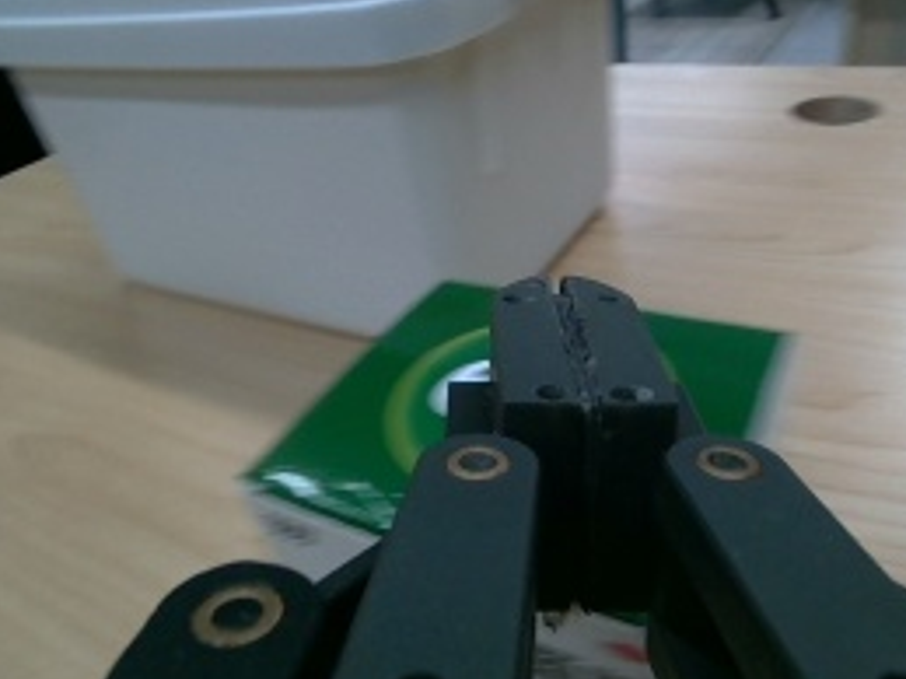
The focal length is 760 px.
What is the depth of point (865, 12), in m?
1.41
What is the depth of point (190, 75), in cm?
25.7
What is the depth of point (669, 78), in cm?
54.2
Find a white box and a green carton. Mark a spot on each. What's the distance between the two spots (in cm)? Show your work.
White box: at (316, 110), depth ≈ 24.1 cm
Green carton: at (369, 421), depth ≈ 15.2 cm
Gap across the image ≈ 9.0 cm
Depth gap = 24.1 - 15.2 = 8.9 cm
Distance = √(gap across the image² + depth gap²) = √(9.0² + 8.9²) = 12.7 cm
